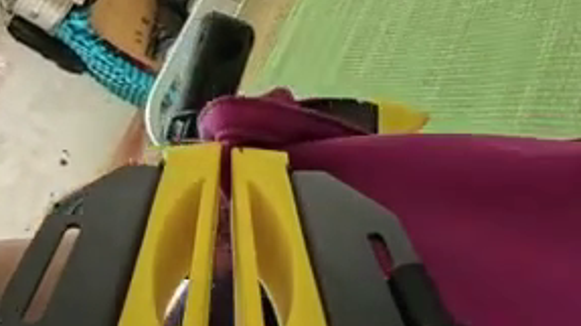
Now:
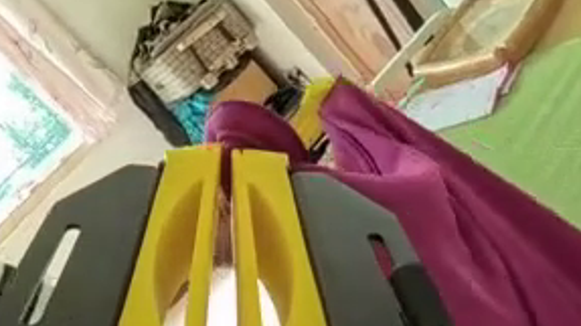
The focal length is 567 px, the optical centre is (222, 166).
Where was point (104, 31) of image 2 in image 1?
out of view
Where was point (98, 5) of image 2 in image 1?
out of view
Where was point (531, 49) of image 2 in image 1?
out of view
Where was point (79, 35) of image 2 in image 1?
out of view
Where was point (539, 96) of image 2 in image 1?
out of view
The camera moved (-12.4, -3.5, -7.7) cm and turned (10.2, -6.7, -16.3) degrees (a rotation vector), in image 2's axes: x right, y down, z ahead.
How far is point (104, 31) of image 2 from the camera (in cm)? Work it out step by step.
Same point in image 1: out of view, so can't triangulate
Depth by eye ≈ 397.4 cm
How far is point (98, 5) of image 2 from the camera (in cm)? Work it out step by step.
Same point in image 1: out of view, so can't triangulate
Depth by eye ≈ 393.8 cm
